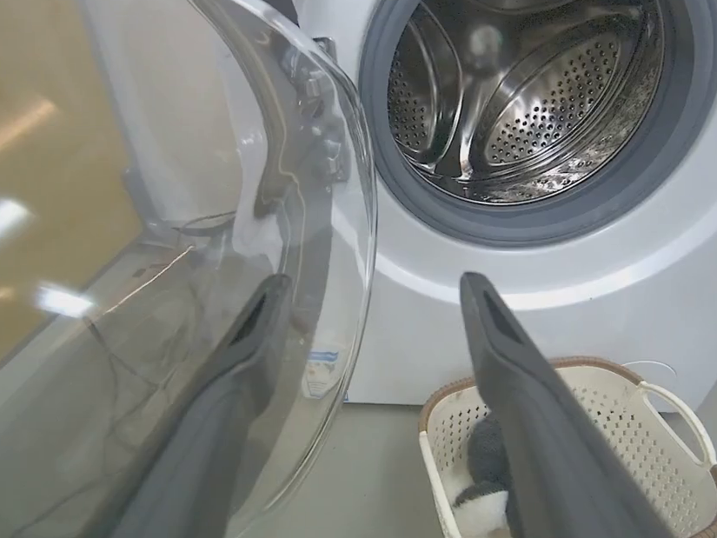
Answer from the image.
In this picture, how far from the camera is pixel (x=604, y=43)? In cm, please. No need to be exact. 65 centimeters.
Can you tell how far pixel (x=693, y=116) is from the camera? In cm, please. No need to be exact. 38 centimeters.
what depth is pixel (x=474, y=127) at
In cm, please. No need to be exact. 78 centimeters.
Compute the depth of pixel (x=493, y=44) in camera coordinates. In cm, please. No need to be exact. 70 centimeters.
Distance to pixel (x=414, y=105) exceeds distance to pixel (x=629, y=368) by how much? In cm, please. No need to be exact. 22 centimeters.
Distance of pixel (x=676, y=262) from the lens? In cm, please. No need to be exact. 45 centimeters.
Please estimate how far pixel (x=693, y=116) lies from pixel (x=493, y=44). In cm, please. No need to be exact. 42 centimeters.
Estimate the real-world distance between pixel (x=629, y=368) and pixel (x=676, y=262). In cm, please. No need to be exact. 18 centimeters.
